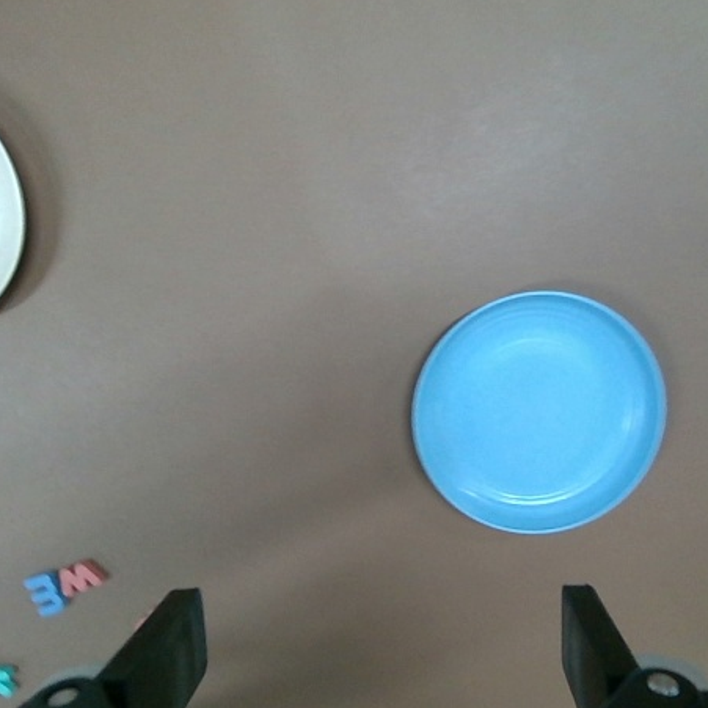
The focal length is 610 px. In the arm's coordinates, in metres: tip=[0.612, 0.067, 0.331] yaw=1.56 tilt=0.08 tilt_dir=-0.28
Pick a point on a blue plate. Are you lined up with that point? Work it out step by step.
Blue plate: pixel (540, 391)
Spot straight below the gripper: (415, 367)
Offset right in the image ≈ 0.102 m
Offset up in the image ≈ -0.021 m
Image right, in the arm's axes = (cos(yaw), sin(yaw)) = (cos(1.56), sin(1.56)) = (0.011, 1.000)
Image up, in the arm's axes = (-sin(yaw), cos(yaw)) = (-1.000, 0.011)
Move = offset right × image right + offset up × image up = 0.102 × (0.011, 1.000) + (-0.021) × (-1.000, 0.011) = (0.022, 0.102) m
New position = tip + move = (0.612, 0.067) + (0.022, 0.102) = (0.634, 0.169) m
Distance to move = √(0.022² + 0.102²) = 0.104 m
Lined up (within 0.02 m)? 0.104 ≥ 0.02, so no
